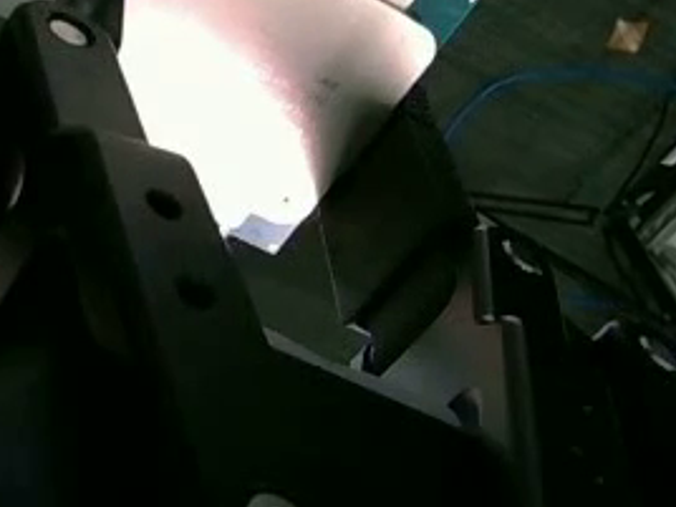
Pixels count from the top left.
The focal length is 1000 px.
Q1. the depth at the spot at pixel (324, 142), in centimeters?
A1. 15.6 cm

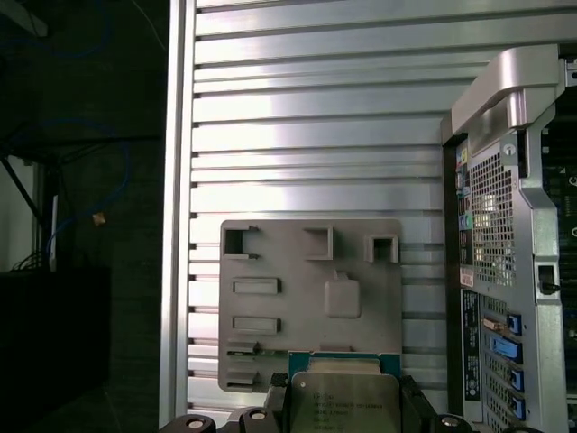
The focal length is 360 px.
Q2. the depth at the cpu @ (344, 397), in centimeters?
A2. 13.5 cm

